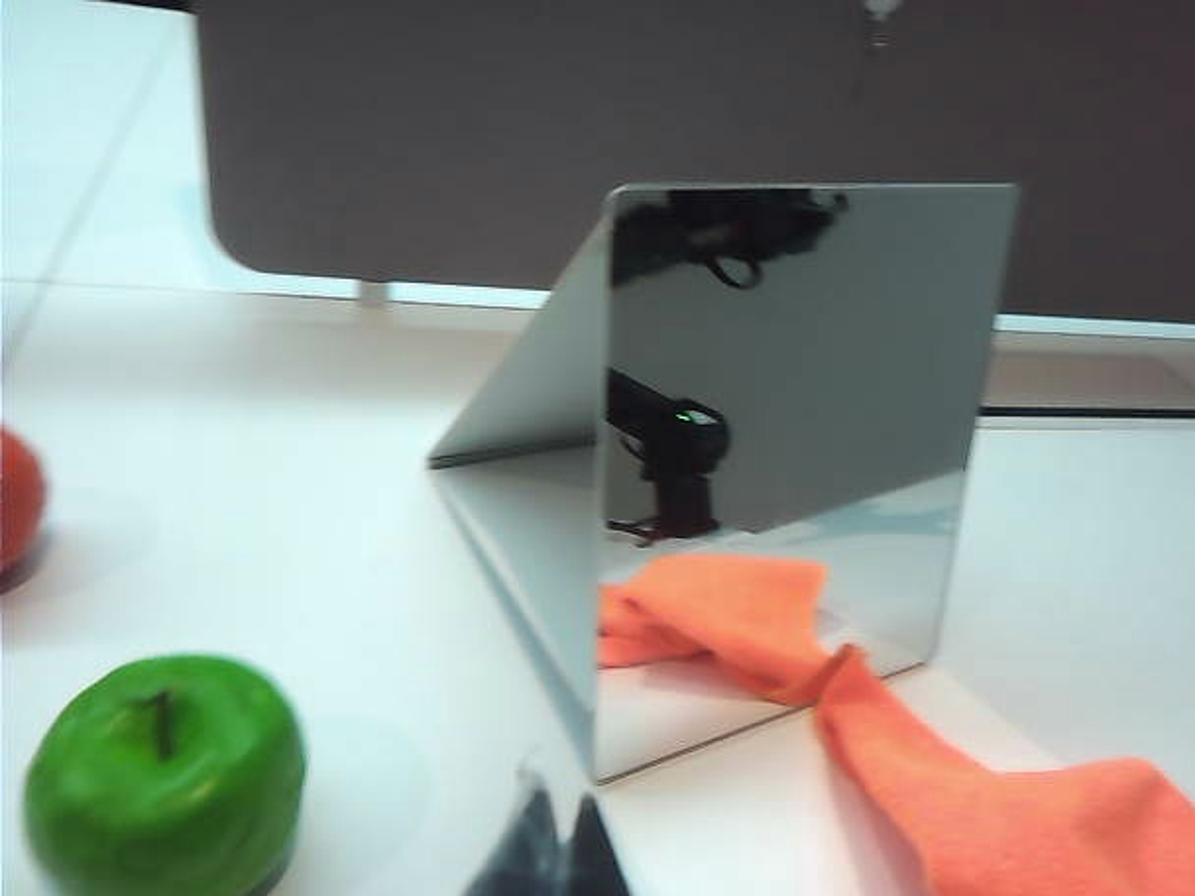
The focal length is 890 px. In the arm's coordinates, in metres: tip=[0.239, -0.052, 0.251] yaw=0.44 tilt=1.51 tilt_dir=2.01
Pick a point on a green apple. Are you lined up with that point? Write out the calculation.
Green apple: at (166, 786)
Spot straight below the gripper: below the picture
Gap right in the picture ≈ -0.110 m
Gap up in the picture ≈ 0.109 m
Picture right, in the arm's axes = (cos(yaw), sin(yaw)) = (cos(0.44), sin(0.44)) = (0.905, 0.426)
Picture up, in the arm's axes = (-sin(yaw), cos(yaw)) = (-0.426, 0.905)
Move = gap right * picture right + gap up * picture up = -0.110 * (0.905, 0.426) + 0.109 * (-0.426, 0.905) = (-0.146, 0.052) m
New position = tip + move = (0.239, -0.052) + (-0.146, 0.052) = (0.093, 0.000) m
Length of the move = sqrt((-0.146)^2 + 0.052^2) = 0.155 m
Lined up (within 0.02 m)? 0.155 >= 0.02, so no
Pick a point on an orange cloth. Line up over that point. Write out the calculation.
Orange cloth: at (1042, 824)
Spot straight below the gripper: below the picture
Gap right in the picture ≈ 0.177 m
Gap up in the picture ≈ 0.146 m
Picture right, in the arm's axes = (cos(yaw), sin(yaw)) = (cos(0.44), sin(0.44)) = (0.905, 0.426)
Picture up, in the arm's axes = (-sin(yaw), cos(yaw)) = (-0.426, 0.905)
Move = gap right * picture right + gap up * picture up = 0.177 * (0.905, 0.426) + 0.146 * (-0.426, 0.905) = (0.098, 0.208) m
New position = tip + move = (0.239, -0.052) + (0.098, 0.208) = (0.337, 0.156) m
Length of the move = sqrt(0.098^2 + 0.208^2) = 0.230 m
Lined up before moving (within 0.02 m)? 0.230 >= 0.02, so no
